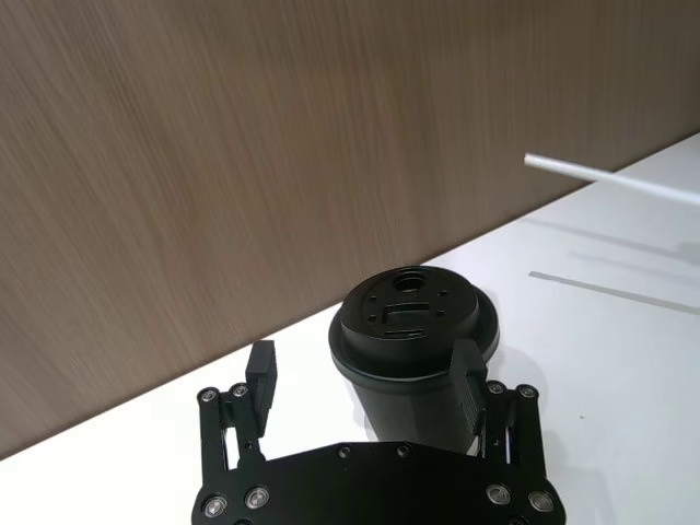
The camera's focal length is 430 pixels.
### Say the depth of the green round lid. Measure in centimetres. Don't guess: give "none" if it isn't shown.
none

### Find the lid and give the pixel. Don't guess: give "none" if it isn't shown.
<411, 311>

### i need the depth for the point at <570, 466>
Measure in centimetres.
23.6

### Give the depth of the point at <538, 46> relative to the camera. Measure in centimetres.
42.2

